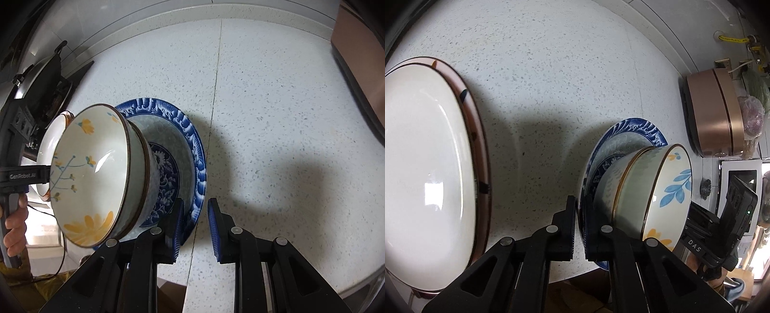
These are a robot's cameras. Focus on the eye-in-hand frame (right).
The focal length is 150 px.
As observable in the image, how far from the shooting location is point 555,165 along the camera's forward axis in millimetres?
140

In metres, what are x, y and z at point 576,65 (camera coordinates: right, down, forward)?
(-0.002, -0.118, 0.155)

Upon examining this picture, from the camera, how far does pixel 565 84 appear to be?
14.8cm

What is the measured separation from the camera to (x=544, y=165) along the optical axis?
0.13m

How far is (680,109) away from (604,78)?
0.994 feet

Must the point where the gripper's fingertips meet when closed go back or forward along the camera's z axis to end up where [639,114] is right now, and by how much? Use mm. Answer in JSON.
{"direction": "forward", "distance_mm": 84}

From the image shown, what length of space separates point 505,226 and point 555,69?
16.6cm

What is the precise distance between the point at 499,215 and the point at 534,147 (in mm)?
68

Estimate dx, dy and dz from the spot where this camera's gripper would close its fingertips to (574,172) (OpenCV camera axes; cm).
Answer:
(-0.3, -2.5, 1.9)

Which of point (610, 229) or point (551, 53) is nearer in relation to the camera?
point (610, 229)

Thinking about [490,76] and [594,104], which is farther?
[594,104]

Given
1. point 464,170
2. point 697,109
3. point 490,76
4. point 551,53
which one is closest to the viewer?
point 464,170

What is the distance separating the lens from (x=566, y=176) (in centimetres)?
14.5

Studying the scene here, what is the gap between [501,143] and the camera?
0.11 m

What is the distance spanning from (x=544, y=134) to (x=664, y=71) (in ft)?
1.29

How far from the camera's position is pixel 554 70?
14.0 centimetres

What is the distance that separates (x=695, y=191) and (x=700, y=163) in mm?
129

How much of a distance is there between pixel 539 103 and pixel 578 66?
76mm

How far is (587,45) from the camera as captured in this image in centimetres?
16.7

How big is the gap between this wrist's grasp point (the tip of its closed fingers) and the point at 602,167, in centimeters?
3.8

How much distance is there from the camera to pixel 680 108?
0.34 metres

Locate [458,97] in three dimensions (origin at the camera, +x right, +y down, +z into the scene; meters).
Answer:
(-0.072, -0.040, 0.062)

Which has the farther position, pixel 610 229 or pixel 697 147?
pixel 697 147

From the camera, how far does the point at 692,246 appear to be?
163 mm

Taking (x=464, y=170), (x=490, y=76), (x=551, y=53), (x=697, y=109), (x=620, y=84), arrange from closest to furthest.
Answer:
(x=464, y=170) < (x=490, y=76) < (x=551, y=53) < (x=620, y=84) < (x=697, y=109)

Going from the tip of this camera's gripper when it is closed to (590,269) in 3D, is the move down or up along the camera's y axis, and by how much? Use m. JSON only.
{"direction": "down", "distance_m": 0.104}

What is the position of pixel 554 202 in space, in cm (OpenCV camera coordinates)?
(-2.2, 3.8, 13.8)
